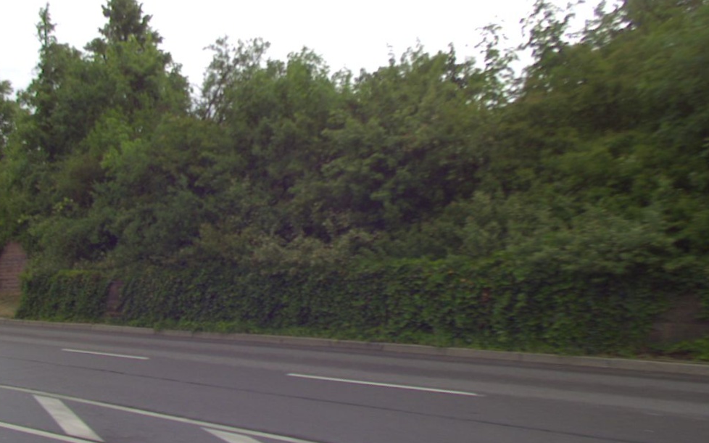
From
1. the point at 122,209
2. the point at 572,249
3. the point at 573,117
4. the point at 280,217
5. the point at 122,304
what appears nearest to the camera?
the point at 572,249

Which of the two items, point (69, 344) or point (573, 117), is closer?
point (573, 117)

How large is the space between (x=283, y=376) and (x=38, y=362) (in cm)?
499

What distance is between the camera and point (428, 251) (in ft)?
47.9

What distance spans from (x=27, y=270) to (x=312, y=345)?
1171 cm

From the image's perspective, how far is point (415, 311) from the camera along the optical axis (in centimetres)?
1378

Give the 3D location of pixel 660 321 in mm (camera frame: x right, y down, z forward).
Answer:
(4492, 1483, 11764)

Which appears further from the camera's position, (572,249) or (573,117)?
(573,117)

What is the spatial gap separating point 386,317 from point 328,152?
499 cm

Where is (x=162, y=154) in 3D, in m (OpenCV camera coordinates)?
(-5.60, -1.91, 20.67)

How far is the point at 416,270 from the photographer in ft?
45.9

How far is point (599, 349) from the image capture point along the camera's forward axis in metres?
11.8

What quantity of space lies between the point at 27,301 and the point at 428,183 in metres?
13.5

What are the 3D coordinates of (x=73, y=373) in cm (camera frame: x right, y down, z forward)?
(-440, 233, 1074)

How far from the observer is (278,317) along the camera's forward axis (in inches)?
617

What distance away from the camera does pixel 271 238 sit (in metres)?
16.3

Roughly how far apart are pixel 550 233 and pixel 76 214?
18.3m

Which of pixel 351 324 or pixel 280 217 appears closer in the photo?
pixel 351 324

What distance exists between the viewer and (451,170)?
15.3m

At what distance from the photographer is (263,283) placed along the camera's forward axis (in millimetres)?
16078

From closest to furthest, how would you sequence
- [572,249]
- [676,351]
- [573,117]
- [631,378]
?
[631,378] → [676,351] → [572,249] → [573,117]

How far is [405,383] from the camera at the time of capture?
9.94 metres

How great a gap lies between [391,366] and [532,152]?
5130 mm
